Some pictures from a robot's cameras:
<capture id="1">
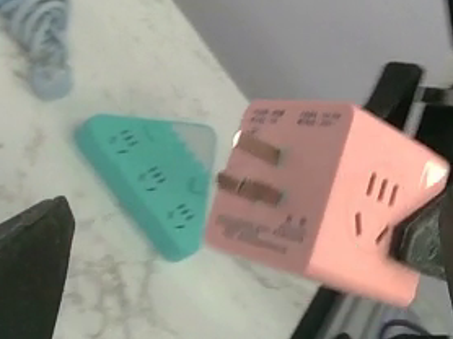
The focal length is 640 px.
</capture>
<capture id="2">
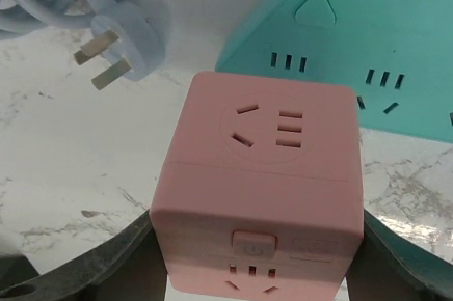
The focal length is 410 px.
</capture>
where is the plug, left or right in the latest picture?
Left
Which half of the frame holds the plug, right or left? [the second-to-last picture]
Right
